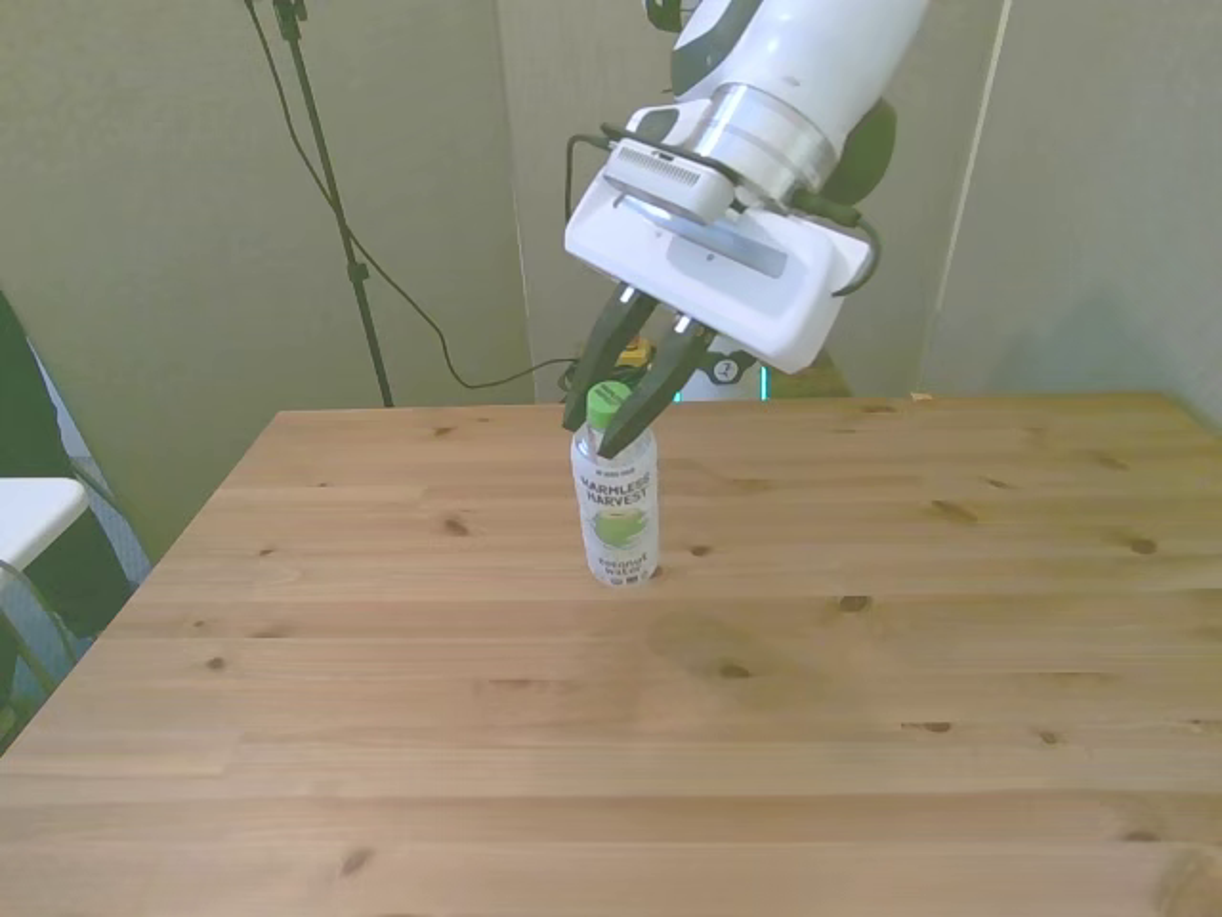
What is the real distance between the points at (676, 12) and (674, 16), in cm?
0.5
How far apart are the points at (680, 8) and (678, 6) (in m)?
0.003
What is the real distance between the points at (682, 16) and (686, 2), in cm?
1.5
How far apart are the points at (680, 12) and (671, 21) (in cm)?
1.7
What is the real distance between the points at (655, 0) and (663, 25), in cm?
3.2
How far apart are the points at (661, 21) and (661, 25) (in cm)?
0.8
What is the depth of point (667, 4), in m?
0.81
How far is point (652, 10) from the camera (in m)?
0.82
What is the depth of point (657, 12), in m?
0.82
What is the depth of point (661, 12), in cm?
81.6
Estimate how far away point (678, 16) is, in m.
0.81
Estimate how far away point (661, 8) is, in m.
0.81
